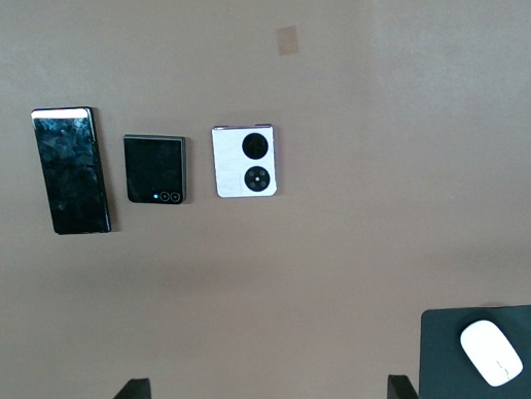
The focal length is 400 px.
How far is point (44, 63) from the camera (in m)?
0.469
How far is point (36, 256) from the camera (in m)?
0.533
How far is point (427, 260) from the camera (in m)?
0.539
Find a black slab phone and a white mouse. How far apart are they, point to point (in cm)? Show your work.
Black slab phone: at (65, 133), depth ≈ 48.3 cm
White mouse: at (486, 346), depth ≈ 55.1 cm
Offset in the image plane ≈ 61.4 cm
Depth offset = 55.1 - 48.3 = 6.8 cm
Total distance = √(offset in the image plane² + depth offset²) = √(61.4² + 6.8²) = 61.8 cm
